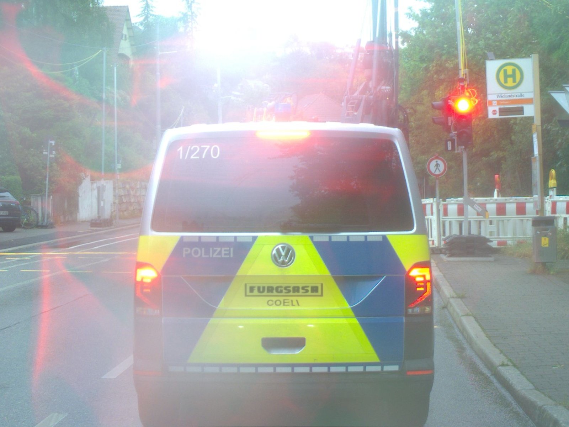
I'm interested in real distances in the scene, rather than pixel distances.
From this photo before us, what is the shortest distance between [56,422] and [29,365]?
275 centimetres

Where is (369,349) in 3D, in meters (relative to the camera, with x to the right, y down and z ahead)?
(0.49, 0.77, 6.99)

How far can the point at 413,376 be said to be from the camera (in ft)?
22.7

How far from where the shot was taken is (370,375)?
7011 millimetres

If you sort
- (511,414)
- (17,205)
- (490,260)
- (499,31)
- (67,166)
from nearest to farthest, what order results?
(511,414) → (490,260) → (499,31) → (17,205) → (67,166)

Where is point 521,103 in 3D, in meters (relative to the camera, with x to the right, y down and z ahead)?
(3.72, -1.71, 19.09)

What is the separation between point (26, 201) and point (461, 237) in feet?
58.8

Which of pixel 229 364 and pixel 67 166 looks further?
pixel 67 166

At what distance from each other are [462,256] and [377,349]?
50.8ft

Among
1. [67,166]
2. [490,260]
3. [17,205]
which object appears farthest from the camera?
[67,166]

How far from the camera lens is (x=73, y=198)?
4404cm

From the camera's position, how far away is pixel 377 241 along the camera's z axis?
7.00 m

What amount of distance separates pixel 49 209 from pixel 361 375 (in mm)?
34928

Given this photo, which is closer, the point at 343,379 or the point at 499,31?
the point at 343,379

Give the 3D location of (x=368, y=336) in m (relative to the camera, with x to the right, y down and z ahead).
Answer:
(0.48, 0.70, 7.00)

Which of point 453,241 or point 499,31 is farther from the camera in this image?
point 499,31

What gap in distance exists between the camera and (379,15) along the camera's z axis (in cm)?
5749

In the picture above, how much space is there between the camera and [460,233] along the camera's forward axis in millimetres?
24444

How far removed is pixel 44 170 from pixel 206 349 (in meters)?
36.5

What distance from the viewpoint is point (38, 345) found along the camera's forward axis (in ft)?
39.6

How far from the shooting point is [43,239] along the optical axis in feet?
107

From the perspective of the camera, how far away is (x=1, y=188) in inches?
1454

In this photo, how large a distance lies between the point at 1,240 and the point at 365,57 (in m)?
29.0
